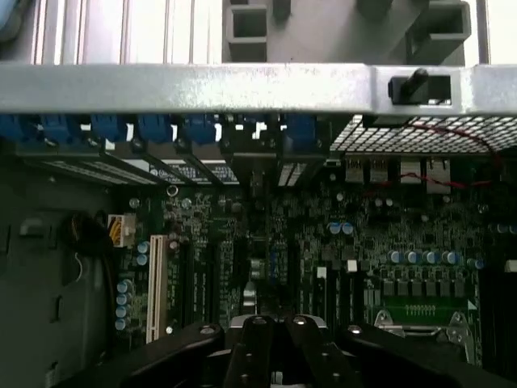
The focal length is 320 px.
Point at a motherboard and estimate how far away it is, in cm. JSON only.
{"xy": [343, 250], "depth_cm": 24.0}
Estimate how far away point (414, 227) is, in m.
0.243
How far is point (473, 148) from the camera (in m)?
0.196
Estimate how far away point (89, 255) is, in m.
0.195
